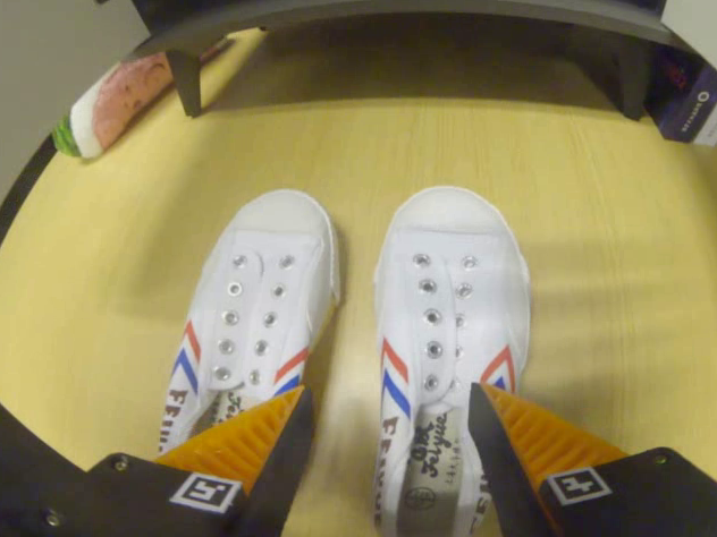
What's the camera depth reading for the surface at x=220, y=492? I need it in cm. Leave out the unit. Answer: 7.1
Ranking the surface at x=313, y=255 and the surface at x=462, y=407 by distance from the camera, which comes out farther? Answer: surface at x=313, y=255
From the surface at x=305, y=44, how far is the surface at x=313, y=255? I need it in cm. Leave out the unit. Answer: 38.2
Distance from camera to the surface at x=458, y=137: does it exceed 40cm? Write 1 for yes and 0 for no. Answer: 0
